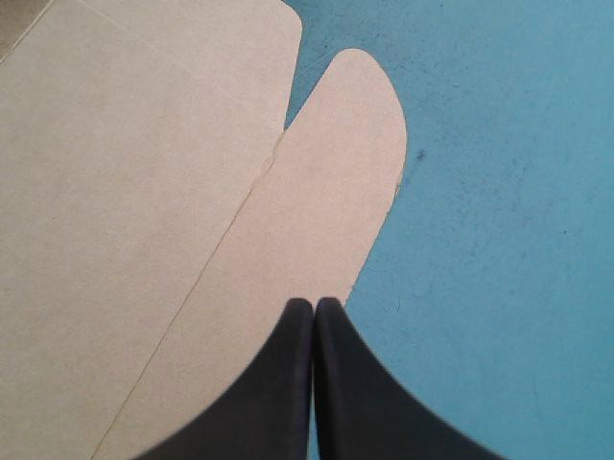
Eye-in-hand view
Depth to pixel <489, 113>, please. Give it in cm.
approximately 40.0 cm

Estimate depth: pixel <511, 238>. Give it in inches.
approximately 14.8 in

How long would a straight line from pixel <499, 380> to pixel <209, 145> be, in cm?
approximately 27.0 cm

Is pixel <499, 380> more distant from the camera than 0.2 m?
yes

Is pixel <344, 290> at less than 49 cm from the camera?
yes

